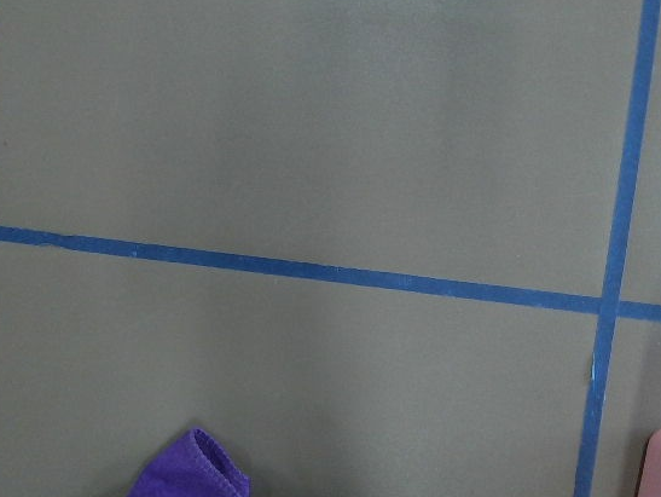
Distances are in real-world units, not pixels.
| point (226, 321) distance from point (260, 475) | 100 mm |
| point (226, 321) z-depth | 346 mm |
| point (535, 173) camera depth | 334 mm |
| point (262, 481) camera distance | 348 mm |
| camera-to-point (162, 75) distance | 343 mm |
